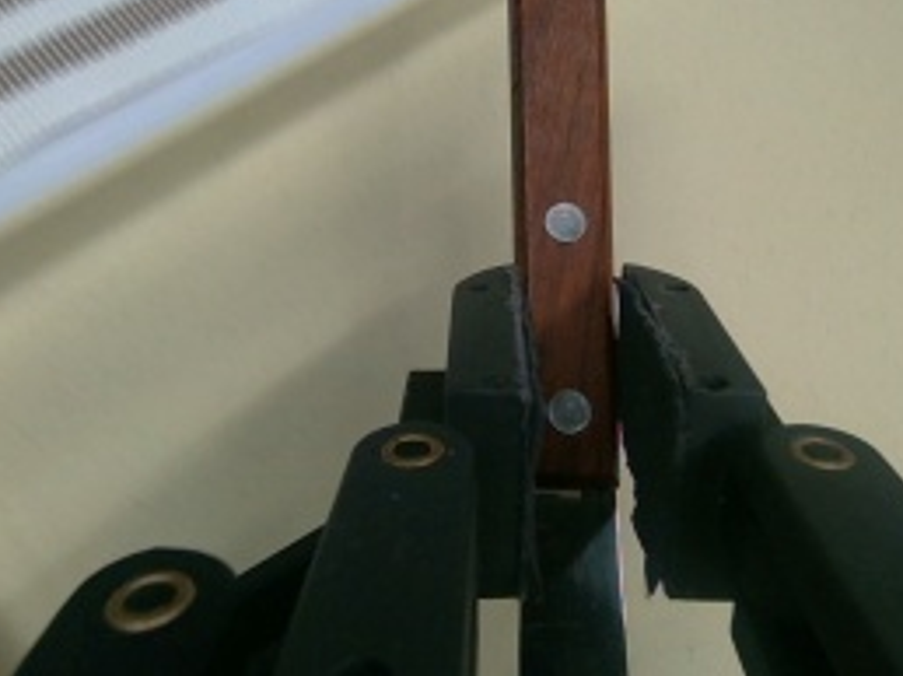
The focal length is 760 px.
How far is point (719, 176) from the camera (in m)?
0.18
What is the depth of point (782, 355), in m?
0.16
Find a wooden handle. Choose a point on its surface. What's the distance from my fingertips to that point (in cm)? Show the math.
Where the fingertips would meet: at (568, 334), depth: about 11.4 cm
Wooden handle: at (558, 12), depth: about 10.1 cm
Ahead = object depth - fingertip depth = 10.1 - 11.4 = -1.3 cm
Right of the fingertips: about -0.2 cm
Down from the fingertips: about -4.4 cm
Distance = sqrt(ahead^2 + right^2 + down^2) = sqrt((-1.3)^2 + (-0.2)^2 + (-4.4)^2) = 4.6 cm
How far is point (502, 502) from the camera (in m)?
0.08
